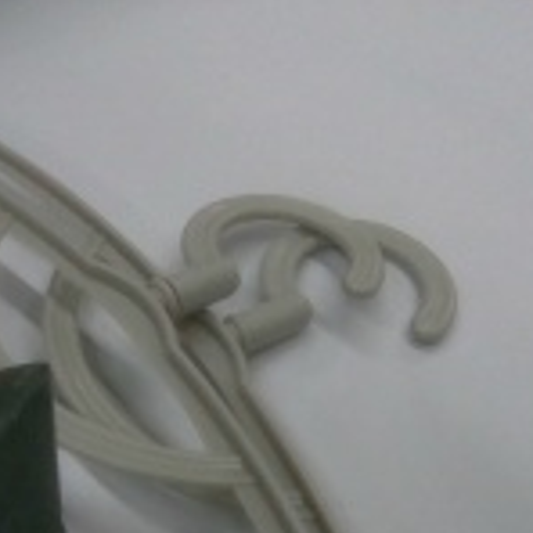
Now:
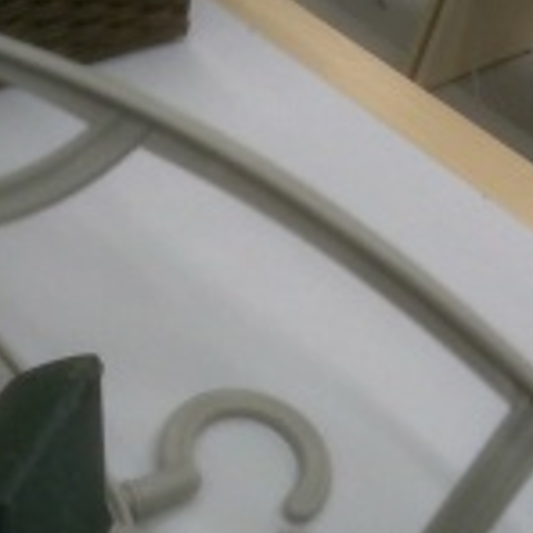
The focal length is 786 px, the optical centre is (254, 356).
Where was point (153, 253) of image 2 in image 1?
[217, 100]
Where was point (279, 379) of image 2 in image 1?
[378, 207]
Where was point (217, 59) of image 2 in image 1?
out of view
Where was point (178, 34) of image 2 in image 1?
out of view
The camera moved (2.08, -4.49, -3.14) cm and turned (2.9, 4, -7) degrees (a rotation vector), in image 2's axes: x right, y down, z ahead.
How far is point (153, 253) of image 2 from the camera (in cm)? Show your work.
Same point in image 1: (217, 100)
Lens distortion: small
With the camera's turn undone = (217, 100) rotated by (-2.9, -4, 7) degrees = (192, 136)
Shift in y = 136 - 253 = -117 px
Pixels from centre = 136 - 356 = -220 px
Depth = (focal length · move down - pixels from centre · move ahead) / shift = (786 · (-4.49) - (-220) · (-3.14)) / (-117) = (-3529.14 - 690.8) / (-117) = -4219.94 / (-117) = 36.1 cm
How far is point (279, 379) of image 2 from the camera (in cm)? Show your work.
Same point in image 1: (378, 207)
Lens distortion: small
With the camera's turn undone = (378, 207) rotated by (-2.9, -4, 7) degrees = (336, 262)
Shift in y = 262 - 379 = -117 px
Pixels from centre = 262 - 356 = -94 px
Depth = (focal length · move down - pixels from centre · move ahead) / shift = (786 · (-4.49) - (-94) · (-3.14)) / (-117) = (-3529.14 - 295.16) / (-117) = -3824.3 / (-117) = 32.7 cm
